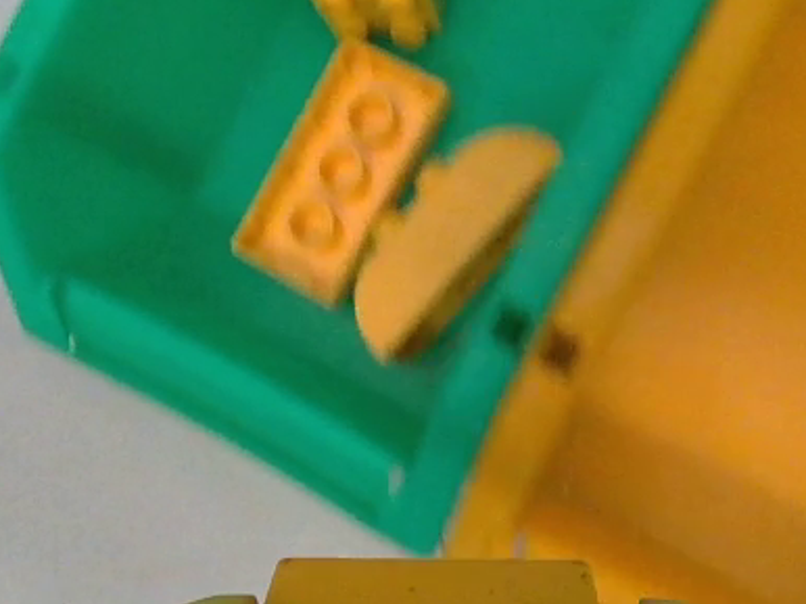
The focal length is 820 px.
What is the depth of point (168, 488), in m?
0.23
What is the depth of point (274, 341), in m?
0.22
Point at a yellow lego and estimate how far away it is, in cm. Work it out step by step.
Position in the image: (376, 109)
Edges: (280, 280), (402, 61)
Size in pixels = √((402 − 280)² + (280 − 61)²) = 251 px
Actual size ≈ 6.5 cm
Depth = focal length × actual size ÷ size in pixels = 820 × 6.5 ÷ 251 = 21.2 cm
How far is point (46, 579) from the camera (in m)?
0.24
